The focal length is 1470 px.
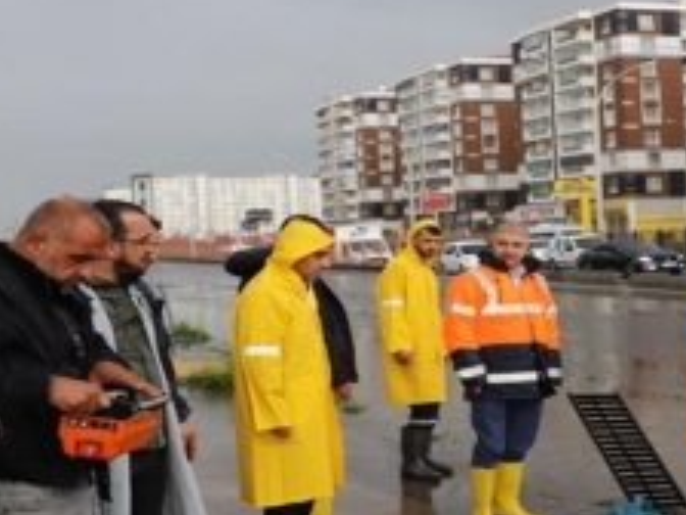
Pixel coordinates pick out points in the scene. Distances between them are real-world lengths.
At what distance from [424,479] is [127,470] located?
479 cm

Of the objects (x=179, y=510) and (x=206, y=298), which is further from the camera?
(x=206, y=298)

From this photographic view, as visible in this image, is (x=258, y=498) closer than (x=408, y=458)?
Yes

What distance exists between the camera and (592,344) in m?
21.3

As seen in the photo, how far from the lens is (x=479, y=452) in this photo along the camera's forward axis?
7.99 metres

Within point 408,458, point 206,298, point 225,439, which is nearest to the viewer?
point 408,458

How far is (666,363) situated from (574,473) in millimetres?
8431

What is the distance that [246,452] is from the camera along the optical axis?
264 inches

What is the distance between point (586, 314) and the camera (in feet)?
92.9

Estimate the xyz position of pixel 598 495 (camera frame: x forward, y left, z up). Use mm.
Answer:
(9232, -1629, -1514)

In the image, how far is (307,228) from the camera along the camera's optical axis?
695 cm

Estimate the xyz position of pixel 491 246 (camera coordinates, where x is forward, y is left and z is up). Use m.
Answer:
(8.32, -0.85, 0.06)

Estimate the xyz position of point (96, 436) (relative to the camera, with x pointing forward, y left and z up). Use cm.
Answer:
(402, 66, -48)

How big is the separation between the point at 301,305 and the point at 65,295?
2407mm

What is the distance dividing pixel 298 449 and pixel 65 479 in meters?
2.60

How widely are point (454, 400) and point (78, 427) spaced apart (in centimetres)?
1132

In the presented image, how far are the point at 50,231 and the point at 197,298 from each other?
38.2 metres

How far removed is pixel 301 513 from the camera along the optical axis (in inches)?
268

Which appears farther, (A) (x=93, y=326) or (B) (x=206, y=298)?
(B) (x=206, y=298)

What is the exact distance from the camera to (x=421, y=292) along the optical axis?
9.36m

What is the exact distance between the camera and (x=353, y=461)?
1093cm

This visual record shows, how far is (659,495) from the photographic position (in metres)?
8.35

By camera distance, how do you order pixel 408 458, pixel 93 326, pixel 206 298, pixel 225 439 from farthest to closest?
1. pixel 206 298
2. pixel 225 439
3. pixel 408 458
4. pixel 93 326
